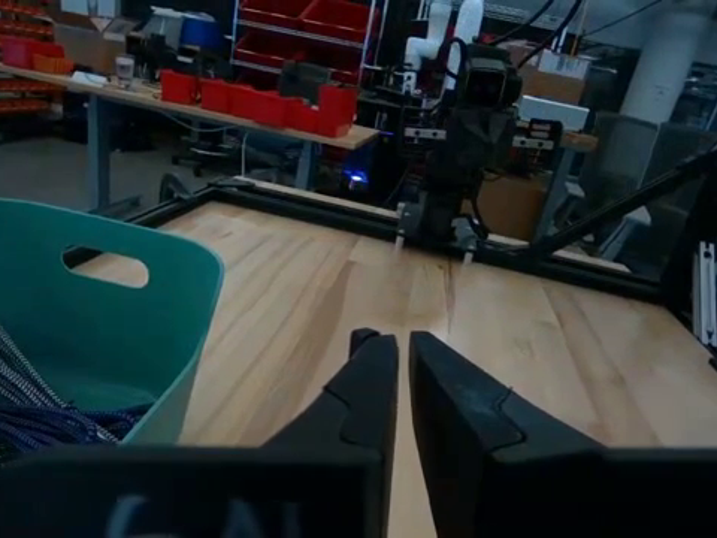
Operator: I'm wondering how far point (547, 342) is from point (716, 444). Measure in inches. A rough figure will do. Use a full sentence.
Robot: The actual distance between point (716, 444) and point (547, 342) is close to 7 in.
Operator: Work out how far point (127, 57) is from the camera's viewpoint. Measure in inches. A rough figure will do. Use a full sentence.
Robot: Point (127, 57) sits 104 in from the camera.
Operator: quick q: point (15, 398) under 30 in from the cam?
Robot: Yes.
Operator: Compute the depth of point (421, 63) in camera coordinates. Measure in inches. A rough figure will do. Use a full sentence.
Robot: Measured from the camera, point (421, 63) is 93 in away.
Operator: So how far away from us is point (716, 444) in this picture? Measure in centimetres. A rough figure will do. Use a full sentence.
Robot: Looking through the camera, point (716, 444) is about 41 cm away.
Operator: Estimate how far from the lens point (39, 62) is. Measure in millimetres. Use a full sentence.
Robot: From where the picture was taken, point (39, 62) is about 2574 mm away.
